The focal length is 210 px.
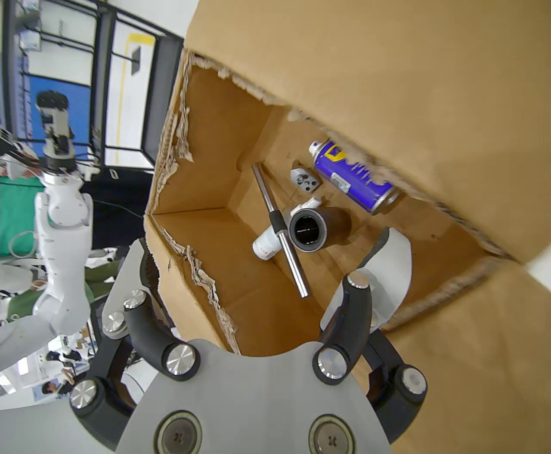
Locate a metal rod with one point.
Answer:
[280, 224]

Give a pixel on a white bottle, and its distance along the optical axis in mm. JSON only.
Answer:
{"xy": [265, 247], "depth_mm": 313}

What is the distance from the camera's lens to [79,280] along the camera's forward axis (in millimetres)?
526

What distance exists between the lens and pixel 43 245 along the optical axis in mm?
443

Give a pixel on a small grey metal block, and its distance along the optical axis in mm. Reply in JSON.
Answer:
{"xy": [305, 180], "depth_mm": 280}

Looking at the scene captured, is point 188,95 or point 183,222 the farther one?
point 183,222

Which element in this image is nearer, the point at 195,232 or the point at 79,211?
the point at 195,232

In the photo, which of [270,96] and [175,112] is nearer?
[270,96]

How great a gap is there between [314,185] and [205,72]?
18.3 cm

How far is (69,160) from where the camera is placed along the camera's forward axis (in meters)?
0.416

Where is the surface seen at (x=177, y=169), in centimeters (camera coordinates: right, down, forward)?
(-12.0, -7.3, 28.1)

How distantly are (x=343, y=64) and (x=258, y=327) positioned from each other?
271 millimetres

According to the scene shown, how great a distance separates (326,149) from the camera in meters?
0.227

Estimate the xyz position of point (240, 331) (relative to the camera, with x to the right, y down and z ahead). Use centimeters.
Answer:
(-3.0, 12.7, 24.4)

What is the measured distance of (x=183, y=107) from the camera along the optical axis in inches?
8.95

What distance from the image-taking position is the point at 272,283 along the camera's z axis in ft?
1.033

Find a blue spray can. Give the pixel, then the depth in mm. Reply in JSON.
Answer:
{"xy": [352, 179], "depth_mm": 208}

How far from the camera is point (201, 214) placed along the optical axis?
366mm

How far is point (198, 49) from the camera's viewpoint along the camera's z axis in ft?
0.630

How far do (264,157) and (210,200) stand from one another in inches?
4.74

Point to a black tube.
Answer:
[319,225]

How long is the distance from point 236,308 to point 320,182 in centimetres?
19.7
